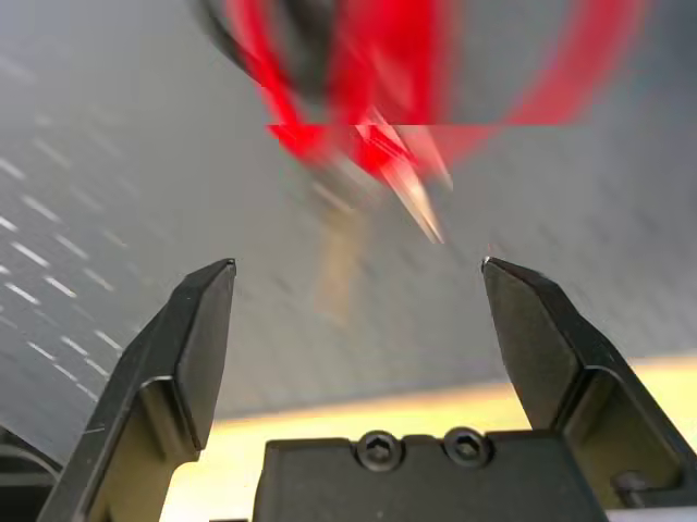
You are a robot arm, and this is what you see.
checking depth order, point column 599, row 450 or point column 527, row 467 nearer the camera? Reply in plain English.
Closer: point column 527, row 467
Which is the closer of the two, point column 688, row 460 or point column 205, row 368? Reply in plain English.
Point column 688, row 460, I think.
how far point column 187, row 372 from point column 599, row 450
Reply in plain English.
roughly 8.1 cm
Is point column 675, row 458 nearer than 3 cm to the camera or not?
no
